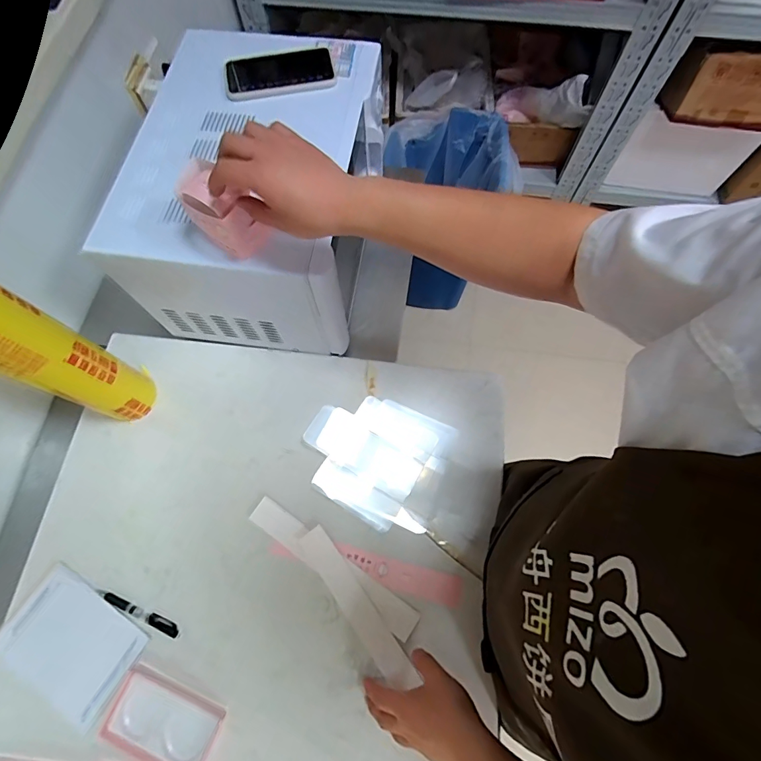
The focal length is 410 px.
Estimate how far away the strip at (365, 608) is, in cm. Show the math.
Edges: (308, 531), (410, 689)
Real span ≈ 27.1 cm
Apparent span = √((410 − 308)² + (689 − 531)²) = 188 px
Depth = focal length × real span ÷ apparent span = 410 × 27.1 ÷ 188 = 59.1 cm
